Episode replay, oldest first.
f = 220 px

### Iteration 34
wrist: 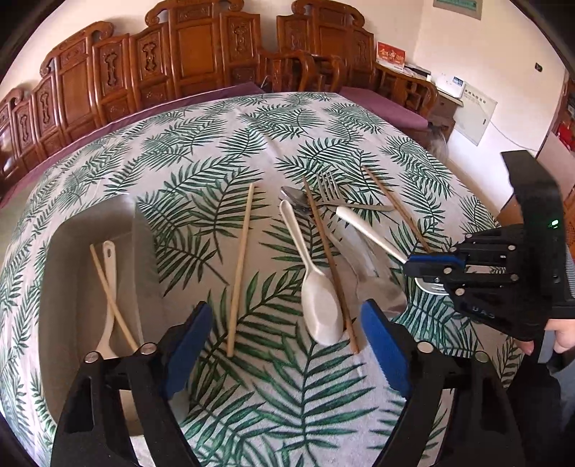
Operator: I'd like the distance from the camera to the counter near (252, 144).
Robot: 330 millimetres.
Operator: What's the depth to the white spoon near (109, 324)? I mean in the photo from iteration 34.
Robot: 139 millimetres.
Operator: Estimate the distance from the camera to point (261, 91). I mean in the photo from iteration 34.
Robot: 859 millimetres.

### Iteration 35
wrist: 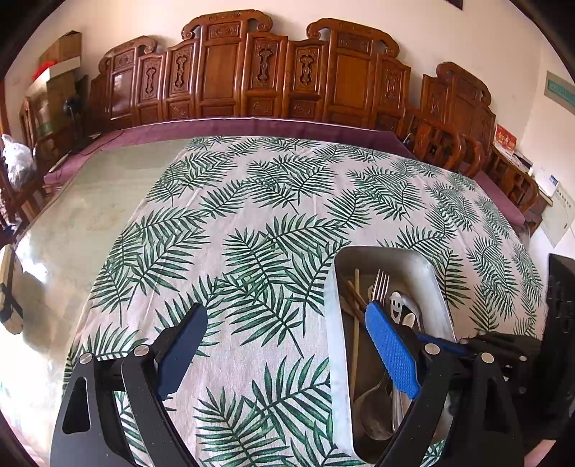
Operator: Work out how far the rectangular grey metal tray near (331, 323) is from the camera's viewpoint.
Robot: 194 millimetres.
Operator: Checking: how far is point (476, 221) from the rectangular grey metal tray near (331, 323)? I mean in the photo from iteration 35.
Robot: 487 millimetres.
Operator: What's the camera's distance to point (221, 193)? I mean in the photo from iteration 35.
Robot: 357 millimetres.
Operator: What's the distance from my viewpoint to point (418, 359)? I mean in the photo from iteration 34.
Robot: 66 millimetres.
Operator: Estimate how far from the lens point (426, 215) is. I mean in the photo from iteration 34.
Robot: 262 millimetres.
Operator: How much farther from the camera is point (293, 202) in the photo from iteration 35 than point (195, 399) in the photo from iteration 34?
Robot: 228 millimetres.
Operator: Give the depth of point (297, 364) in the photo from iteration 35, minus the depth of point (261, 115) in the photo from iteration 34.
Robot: -222 millimetres.
